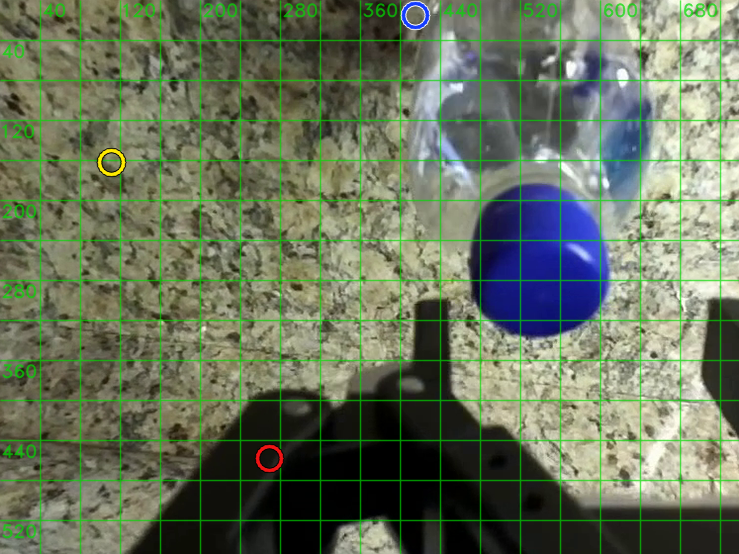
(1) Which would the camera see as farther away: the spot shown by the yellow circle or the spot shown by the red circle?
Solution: spot shown by the yellow circle
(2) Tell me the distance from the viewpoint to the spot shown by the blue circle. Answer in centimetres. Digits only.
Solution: 29.7
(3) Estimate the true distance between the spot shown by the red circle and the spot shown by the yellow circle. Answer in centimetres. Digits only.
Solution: 29.1
